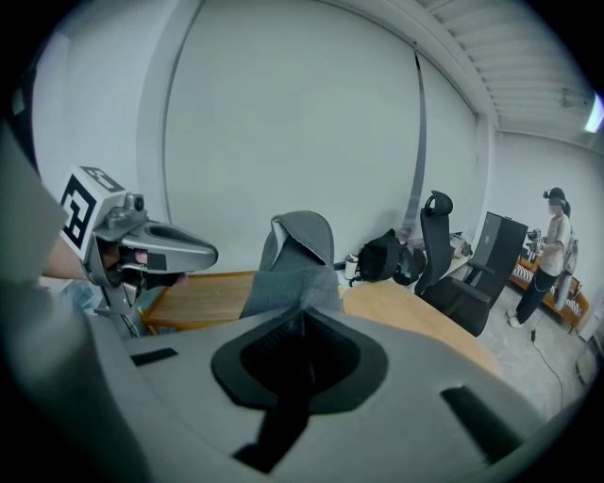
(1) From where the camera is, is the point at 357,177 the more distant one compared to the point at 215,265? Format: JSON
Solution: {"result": true}
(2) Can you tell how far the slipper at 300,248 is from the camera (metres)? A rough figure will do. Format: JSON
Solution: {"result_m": 0.15}
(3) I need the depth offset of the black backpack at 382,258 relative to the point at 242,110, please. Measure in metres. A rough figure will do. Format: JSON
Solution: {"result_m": 0.37}
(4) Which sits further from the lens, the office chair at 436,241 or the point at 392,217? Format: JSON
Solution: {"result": "point at 392,217"}
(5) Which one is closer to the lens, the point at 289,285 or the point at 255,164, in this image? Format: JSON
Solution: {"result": "point at 289,285"}
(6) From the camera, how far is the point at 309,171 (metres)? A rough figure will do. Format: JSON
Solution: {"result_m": 0.75}
